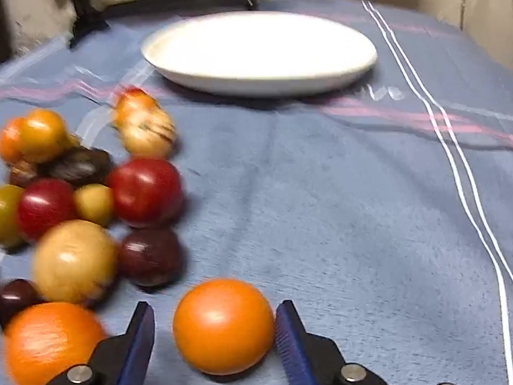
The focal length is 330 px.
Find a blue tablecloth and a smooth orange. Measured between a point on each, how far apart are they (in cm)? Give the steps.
Blue tablecloth: at (382, 252), depth ≈ 15.4 cm
Smooth orange: at (223, 326), depth ≈ 10.9 cm
Difference across the image ≈ 8.5 cm
Depth difference = 15.4 − 10.9 = 4.5 cm
Total distance = √(difference across the image² + depth difference²) = √(8.5² + 4.5²) = 9.6 cm
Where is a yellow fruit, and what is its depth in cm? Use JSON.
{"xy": [74, 260], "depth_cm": 13.8}
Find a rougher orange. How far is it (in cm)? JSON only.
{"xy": [52, 344], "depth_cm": 10.1}
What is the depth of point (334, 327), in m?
0.132
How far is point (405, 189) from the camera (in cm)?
18.3
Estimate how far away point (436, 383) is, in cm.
10.5
